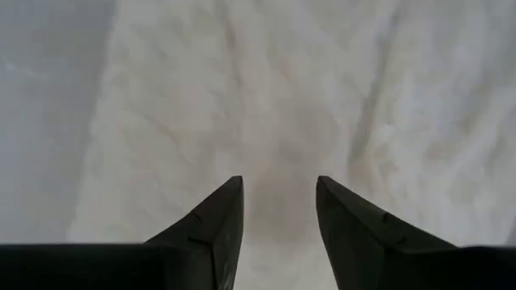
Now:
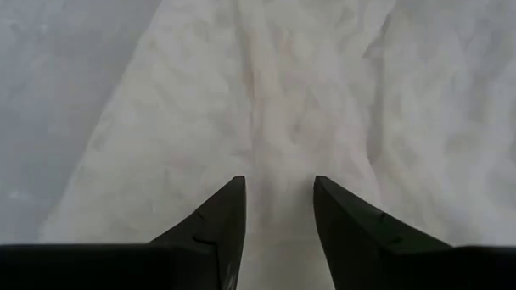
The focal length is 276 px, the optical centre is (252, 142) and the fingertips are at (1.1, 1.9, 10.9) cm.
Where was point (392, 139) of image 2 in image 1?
[377, 145]
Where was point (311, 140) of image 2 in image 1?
[302, 142]
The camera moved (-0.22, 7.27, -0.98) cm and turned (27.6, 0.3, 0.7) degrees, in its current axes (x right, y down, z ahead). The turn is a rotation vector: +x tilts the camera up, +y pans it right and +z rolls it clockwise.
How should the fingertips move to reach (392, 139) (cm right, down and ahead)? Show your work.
Same point in image 1: (377, 145)
Lens distortion: small
With the camera's turn undone = (377, 145) rotated by (-27.6, -0.3, -0.7) degrees = (393, 288)
Parallax in y = 288 - 139 = 149 px
Pixels from centre = 288 - 142 = 146 px
Depth = (focal length * move down - pixels from centre * move ahead) / parallax = (276 * 7.27 - 146 * (-0.98)) / 149 = (2006.52 - (-143.08)) / 149 = 2149.6 / 149 = 14.4 cm
Right of the camera = (x - centre x) * depth / focal length = (392 - 252) * 14.4 / 276 = 7.3 cm
Down from the camera = (y - centre y) * depth / focal length = (139 - 142) * 14.4 / 276 = -0.2 cm
Offset = (right, down, depth) - fingertips = (7.3, -0.2, 14.4) - (1.1, 1.9, 10.9) = (6.2, -2.1, 3.5) cm
Between the fingers? no
